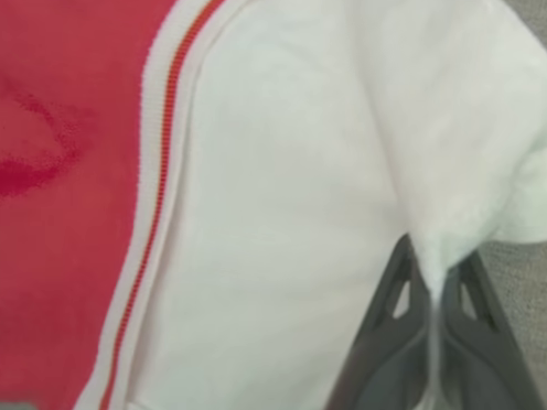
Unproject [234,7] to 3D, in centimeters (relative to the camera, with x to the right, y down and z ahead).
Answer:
(-1.0, -5.6, 15.9)

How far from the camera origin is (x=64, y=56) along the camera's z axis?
0.178 metres

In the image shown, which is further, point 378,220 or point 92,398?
point 92,398

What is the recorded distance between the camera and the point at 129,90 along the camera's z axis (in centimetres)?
17.1

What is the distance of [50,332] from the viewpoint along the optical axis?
0.582 ft

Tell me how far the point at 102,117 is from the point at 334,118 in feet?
0.237

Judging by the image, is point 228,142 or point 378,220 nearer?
point 378,220

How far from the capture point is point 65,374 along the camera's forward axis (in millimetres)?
176

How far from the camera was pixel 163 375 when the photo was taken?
0.162m

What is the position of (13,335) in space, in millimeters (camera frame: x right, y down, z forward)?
(-74, 38, 181)

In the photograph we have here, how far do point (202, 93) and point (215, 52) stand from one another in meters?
0.012

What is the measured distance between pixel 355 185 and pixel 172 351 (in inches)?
2.73

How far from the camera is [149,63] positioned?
0.550 feet

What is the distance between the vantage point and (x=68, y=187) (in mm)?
180

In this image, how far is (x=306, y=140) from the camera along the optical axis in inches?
5.82

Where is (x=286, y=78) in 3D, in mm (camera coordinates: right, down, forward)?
(4, -35, 152)

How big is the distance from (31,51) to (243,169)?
0.077m

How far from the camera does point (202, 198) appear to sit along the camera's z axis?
0.163 m

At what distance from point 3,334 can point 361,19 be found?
0.453 feet
